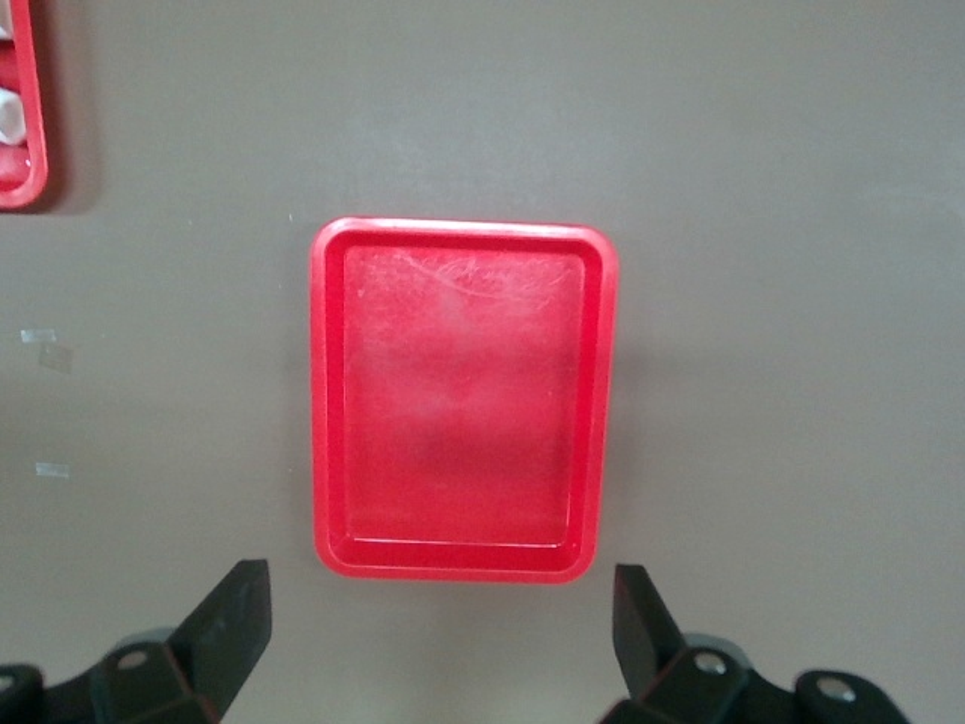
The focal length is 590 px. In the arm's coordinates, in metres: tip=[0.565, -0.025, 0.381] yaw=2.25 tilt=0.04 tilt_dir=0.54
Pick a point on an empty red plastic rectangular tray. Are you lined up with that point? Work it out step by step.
Empty red plastic rectangular tray: pixel (462, 400)
Where the gripper would land: (472, 365)
Offset right in the image ~ -0.011 m
Offset up in the image ~ -0.034 m
Image right, in the arm's axes = (cos(yaw), sin(yaw)) = (cos(2.25), sin(2.25)) = (-0.628, 0.778)
Image up, in the arm's axes = (-sin(yaw), cos(yaw)) = (-0.778, -0.628)
Move = offset right * image right + offset up * image up = -0.011 * (-0.628, 0.778) + (-0.034) * (-0.778, -0.628) = (0.033, 0.013) m
Goal = tip + move = (0.565, -0.025) + (0.033, 0.013) = (0.598, -0.012) m
Distance to move = sqrt(0.033**2 + 0.013**2) = 0.035 m
Lined up (within 0.02 m)? 0.035 >= 0.02, so no
